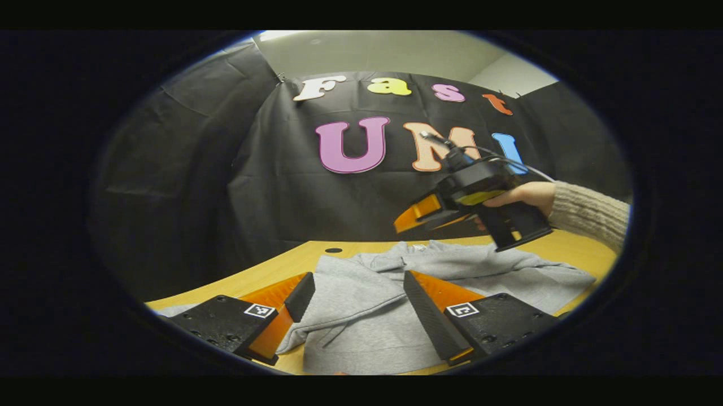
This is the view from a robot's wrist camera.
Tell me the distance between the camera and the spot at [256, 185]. 67.8 cm
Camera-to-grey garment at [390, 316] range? 18.2 cm
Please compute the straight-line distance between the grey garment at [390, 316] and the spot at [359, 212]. 50.2 cm
